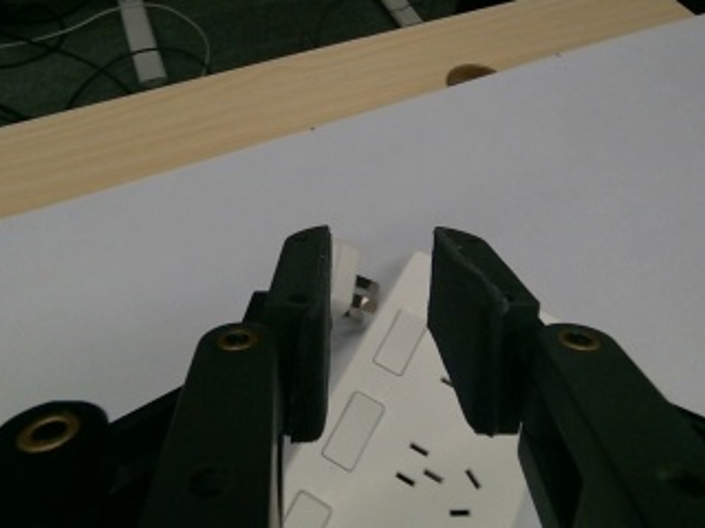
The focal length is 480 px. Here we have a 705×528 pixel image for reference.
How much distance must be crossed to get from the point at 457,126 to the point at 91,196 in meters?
0.232

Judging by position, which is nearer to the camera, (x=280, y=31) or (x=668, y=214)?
(x=668, y=214)

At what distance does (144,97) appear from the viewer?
13.79 inches

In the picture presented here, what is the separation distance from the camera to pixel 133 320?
0.239 meters

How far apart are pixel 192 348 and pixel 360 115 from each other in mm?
185

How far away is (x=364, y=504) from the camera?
0.180 meters

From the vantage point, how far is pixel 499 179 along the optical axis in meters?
0.297

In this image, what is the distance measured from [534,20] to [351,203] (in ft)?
0.918

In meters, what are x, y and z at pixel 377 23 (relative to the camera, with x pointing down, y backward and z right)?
(-0.743, -1.468, 0.078)

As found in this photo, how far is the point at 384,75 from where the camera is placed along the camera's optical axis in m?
0.375

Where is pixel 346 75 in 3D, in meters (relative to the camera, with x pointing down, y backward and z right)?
(-0.147, -0.373, -0.004)

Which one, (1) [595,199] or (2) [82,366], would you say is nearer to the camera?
(2) [82,366]

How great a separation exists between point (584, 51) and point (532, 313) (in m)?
0.369

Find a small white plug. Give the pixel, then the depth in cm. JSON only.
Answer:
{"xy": [351, 289], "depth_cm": 22.1}

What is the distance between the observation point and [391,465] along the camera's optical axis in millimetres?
187

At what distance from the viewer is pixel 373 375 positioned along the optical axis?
0.671 ft

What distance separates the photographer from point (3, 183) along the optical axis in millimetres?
304

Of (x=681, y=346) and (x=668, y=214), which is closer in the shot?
(x=681, y=346)
